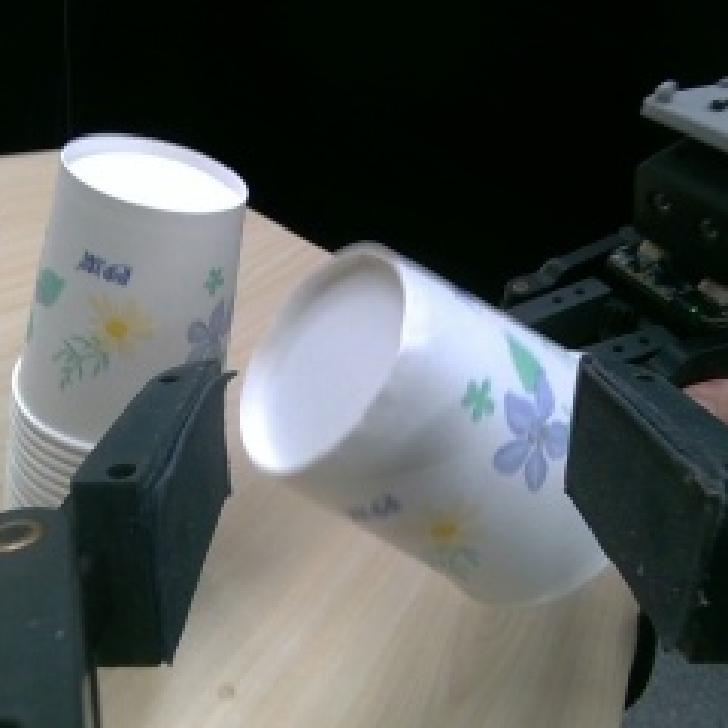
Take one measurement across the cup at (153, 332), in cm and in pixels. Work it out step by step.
Real size ≈ 5.9 cm
Endpoints: (31, 305), (226, 348)
Size in pixels = √((226 − 31)² + (348 − 305)²) = 200 px
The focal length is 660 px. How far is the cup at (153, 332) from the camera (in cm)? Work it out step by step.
Distance = focal length × real size ÷ size in pixels = 660 × 5.9 ÷ 200 = 19.5 cm
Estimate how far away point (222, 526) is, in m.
0.33
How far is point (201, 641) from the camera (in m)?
0.27
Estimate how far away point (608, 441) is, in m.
0.09
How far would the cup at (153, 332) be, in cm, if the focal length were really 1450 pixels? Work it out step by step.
Distance = focal length × real size ÷ size in pixels = 1450 × 5.9 ÷ 200 = 42.8 cm
